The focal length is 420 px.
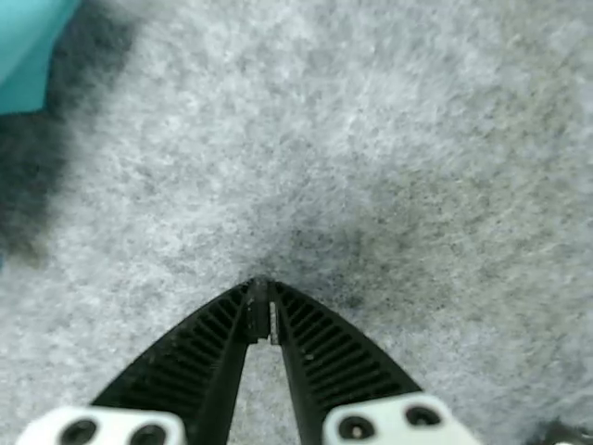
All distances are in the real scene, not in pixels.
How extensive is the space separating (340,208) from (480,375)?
0.240ft

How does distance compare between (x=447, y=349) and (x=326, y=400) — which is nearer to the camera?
(x=326, y=400)

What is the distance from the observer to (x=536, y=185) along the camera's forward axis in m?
0.107

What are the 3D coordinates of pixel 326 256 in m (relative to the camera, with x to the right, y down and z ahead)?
(0.011, 0.011, 0.115)

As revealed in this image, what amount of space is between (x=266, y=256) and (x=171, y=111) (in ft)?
0.144

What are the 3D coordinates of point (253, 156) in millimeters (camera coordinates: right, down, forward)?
(-8, -15, 103)

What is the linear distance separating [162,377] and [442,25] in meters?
0.095

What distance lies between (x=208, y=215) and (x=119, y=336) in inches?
1.92

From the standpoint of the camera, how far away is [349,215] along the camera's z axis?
0.110 metres

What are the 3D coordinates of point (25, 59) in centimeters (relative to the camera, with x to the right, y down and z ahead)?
(-5.1, -3.1, 8.2)

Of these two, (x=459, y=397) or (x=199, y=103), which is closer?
(x=199, y=103)

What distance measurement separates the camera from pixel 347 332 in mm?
98

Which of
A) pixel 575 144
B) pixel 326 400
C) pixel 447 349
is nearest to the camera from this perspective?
pixel 326 400

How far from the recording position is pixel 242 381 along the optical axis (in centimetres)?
13.3

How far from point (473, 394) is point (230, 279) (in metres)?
0.087

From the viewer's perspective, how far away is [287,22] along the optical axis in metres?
0.091

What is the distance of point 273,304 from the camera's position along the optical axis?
0.373 feet

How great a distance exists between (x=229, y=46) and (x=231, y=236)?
0.047m

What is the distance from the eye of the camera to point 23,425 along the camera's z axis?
0.140 m

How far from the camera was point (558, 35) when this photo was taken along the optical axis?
0.093m

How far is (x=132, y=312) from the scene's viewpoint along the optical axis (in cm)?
12.1

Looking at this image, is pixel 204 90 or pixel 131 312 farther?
pixel 131 312

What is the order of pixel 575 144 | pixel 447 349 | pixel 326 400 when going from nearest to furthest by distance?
pixel 326 400
pixel 575 144
pixel 447 349
